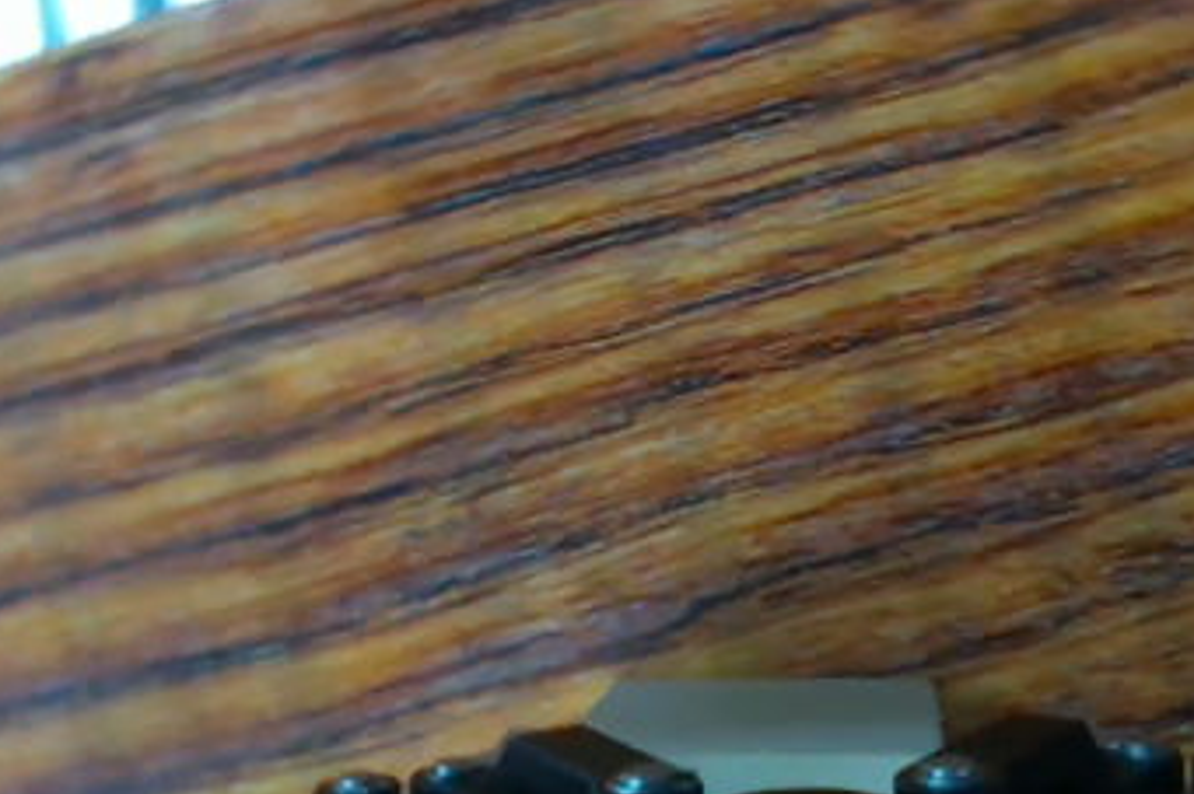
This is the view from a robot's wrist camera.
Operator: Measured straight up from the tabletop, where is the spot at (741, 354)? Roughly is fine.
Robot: Relative to the tabletop, the height of the spot at (741, 354) is 0.00 m.
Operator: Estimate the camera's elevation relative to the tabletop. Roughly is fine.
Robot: The camera is 0.30 m above the tabletop.
